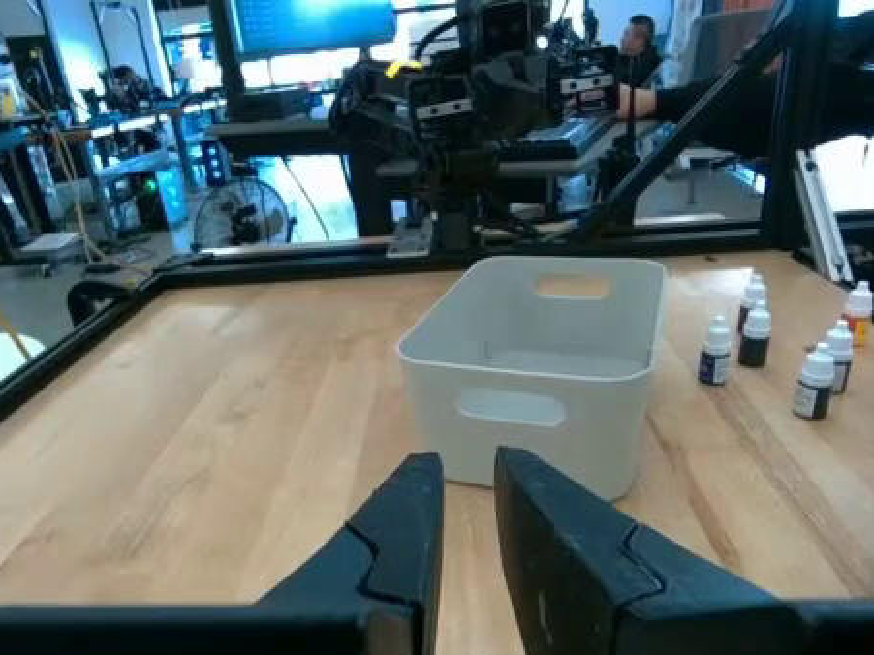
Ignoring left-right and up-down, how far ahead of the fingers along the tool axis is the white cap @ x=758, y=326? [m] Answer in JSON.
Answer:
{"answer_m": 0.345}
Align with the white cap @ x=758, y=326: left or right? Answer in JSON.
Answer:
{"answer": "right"}
